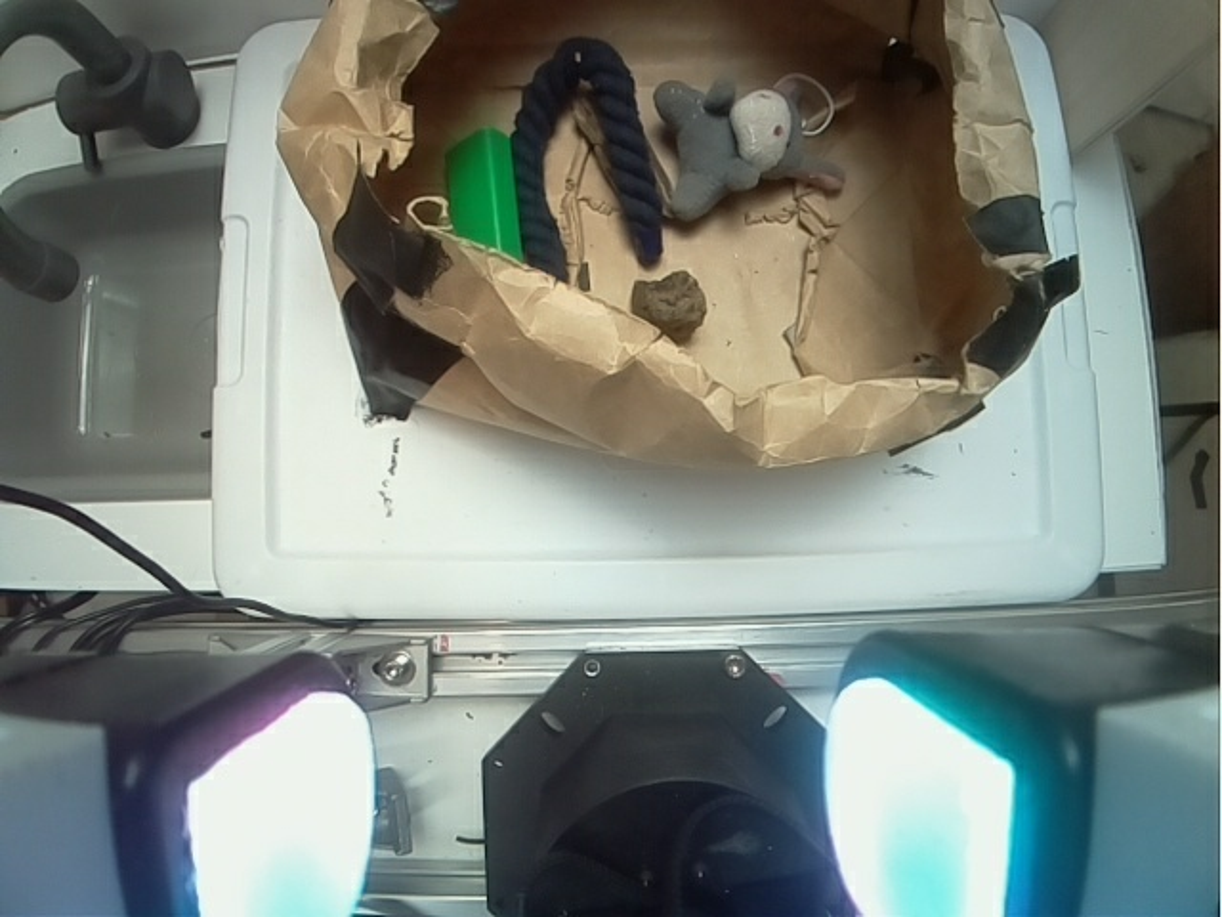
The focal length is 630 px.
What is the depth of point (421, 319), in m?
0.19
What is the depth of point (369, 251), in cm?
18.0
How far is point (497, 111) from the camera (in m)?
0.29
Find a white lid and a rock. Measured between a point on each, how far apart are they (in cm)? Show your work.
White lid: at (650, 526), depth ≈ 28.3 cm
Rock: at (669, 304), depth ≈ 26.2 cm
Gap in the image plane ≈ 9.4 cm
Depth gap = 28.3 - 26.2 = 2.1 cm
Distance = √(gap in the image plane² + depth gap²) = √(9.4² + 2.1²) = 9.6 cm
